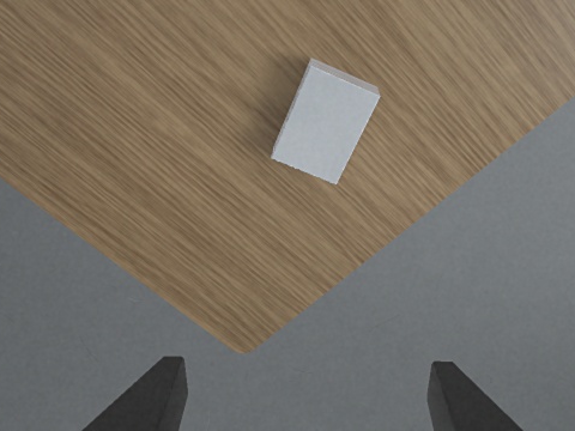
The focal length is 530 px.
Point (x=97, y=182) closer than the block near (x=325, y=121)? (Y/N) N
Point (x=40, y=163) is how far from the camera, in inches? approximately 12.4 in
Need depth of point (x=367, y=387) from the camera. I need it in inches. approximately 15.0 in
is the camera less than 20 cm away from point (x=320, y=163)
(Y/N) N
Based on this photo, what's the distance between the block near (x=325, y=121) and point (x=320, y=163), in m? approximately 0.023 m
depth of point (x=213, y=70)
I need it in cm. approximately 28.4 cm
